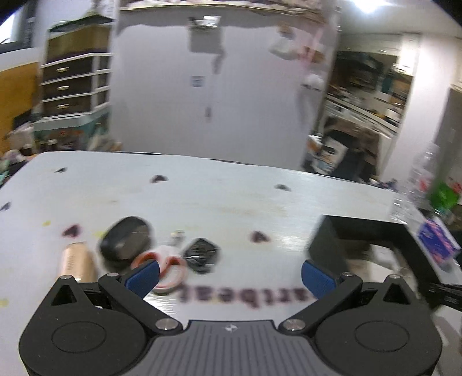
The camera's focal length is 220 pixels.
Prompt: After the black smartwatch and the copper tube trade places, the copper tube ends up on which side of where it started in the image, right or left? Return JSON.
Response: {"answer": "right"}

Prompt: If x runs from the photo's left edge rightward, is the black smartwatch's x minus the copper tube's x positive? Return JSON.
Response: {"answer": "yes"}

